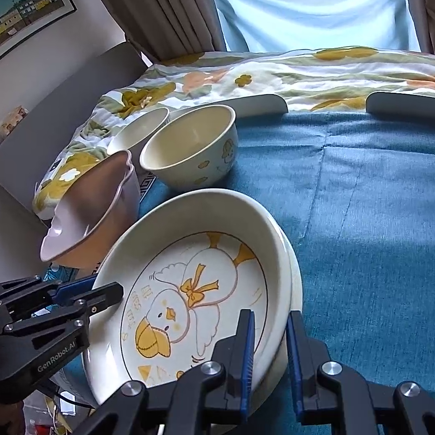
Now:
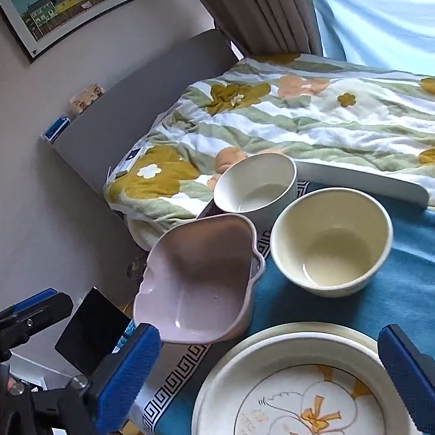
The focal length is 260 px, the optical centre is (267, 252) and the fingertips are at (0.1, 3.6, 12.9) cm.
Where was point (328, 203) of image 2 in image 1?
[191, 122]
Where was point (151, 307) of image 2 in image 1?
[58, 245]
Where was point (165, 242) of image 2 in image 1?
[69, 194]
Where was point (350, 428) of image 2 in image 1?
[227, 301]
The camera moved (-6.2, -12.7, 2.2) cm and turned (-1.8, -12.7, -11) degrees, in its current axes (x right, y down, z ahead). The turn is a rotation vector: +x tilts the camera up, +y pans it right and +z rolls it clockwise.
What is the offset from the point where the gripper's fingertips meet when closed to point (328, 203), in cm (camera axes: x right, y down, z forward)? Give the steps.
Match in image 1: (191, 122)
Lens distortion: too large to triangulate
Depth by eye: about 27.1 cm
Right of the camera: about 6.7 cm
Down from the camera: about -5.3 cm
Offset = (right, down, depth) - fingertips = (6.7, -5.3, 27.1) - (0.1, 3.6, 12.9) = (6.6, -8.9, 14.2) cm
Between the fingers? no
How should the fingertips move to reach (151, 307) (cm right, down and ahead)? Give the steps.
Match in image 1: (58, 245)
Lens distortion: too large to triangulate
Depth by eye: about 27.2 cm
Right of the camera: about -13.2 cm
Down from the camera: about 6.2 cm
Offset = (right, down, depth) - fingertips = (-13.2, 6.2, 27.2) - (0.1, 3.6, 12.9) = (-13.3, 2.6, 14.3) cm
Between the fingers? no
